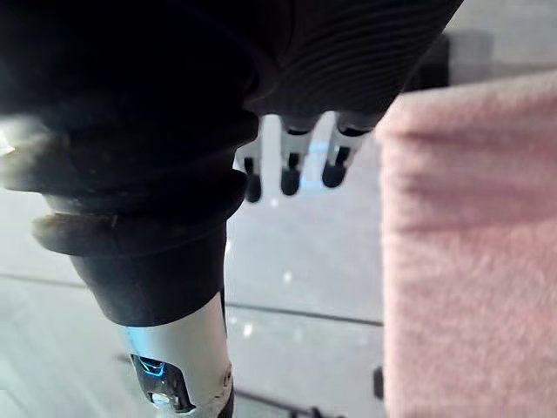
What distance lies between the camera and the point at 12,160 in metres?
0.048

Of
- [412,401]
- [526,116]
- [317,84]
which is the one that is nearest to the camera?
[317,84]

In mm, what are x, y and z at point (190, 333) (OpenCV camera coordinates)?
(-27, 39, 89)

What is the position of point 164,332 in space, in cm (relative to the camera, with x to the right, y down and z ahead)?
(-3.4, 3.6, 8.3)

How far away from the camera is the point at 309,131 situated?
0.485 ft

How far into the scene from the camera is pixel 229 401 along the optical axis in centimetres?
11.7

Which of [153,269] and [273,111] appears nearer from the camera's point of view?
[153,269]

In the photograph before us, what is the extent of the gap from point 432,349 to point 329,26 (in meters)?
0.308

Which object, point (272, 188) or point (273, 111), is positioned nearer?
point (273, 111)

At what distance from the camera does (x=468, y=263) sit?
0.721 feet

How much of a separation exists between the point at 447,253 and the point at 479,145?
92 millimetres

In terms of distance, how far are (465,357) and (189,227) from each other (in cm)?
30.9

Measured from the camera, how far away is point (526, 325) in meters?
0.217

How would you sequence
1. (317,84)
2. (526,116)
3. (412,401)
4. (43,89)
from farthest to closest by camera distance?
(412,401), (526,116), (317,84), (43,89)

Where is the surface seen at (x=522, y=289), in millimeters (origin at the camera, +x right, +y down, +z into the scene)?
(204, 58, 212)

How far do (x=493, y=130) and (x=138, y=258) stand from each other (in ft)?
0.884

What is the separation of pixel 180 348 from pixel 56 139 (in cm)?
7.3

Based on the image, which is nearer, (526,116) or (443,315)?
(526,116)

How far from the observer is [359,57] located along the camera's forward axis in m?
0.073

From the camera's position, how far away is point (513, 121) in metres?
0.205

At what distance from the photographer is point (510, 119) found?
0.675 feet

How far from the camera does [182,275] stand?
7.3cm

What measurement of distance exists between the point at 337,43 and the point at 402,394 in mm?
370
